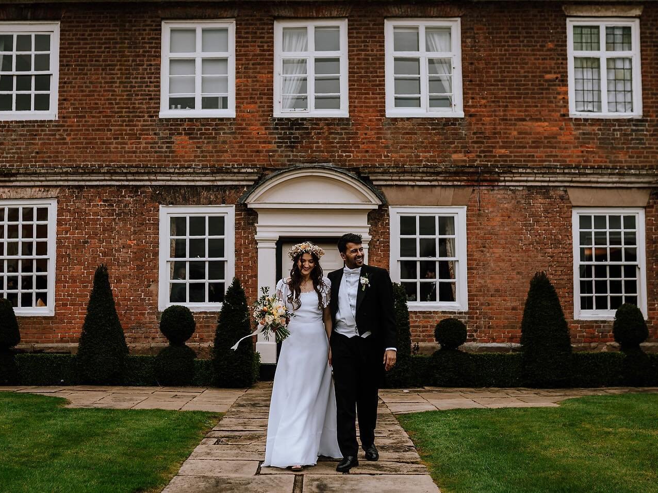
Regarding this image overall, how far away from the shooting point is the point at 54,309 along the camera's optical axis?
42.3 ft

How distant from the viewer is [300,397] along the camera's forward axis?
6266mm

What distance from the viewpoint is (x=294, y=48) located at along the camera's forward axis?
13.3 m

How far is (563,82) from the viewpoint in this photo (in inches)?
524

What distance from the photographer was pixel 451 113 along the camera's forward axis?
13224mm

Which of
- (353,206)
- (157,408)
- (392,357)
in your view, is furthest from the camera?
(353,206)

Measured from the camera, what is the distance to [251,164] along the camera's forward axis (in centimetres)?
1303

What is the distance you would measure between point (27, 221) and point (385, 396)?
24.1 feet

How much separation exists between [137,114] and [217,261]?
121 inches

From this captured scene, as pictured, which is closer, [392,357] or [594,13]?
[392,357]

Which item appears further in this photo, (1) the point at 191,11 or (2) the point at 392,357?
(1) the point at 191,11

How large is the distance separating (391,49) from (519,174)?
10.7 feet

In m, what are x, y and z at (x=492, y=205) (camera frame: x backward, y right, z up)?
(-13.07, 2.94, 0.74)

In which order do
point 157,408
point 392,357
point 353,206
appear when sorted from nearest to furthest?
point 392,357 → point 157,408 → point 353,206

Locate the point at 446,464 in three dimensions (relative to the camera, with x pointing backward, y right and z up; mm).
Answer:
(-6294, 1022, -1897)

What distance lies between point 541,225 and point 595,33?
12.4 feet

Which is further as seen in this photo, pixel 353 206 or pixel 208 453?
pixel 353 206

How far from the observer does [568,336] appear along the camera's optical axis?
11.8 m

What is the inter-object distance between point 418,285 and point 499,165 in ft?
8.61

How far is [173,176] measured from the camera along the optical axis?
510 inches

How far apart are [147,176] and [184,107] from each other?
4.88ft

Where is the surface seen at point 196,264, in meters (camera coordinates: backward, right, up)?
(-13.03, -2.40, -0.32)

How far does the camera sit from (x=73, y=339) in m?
12.8
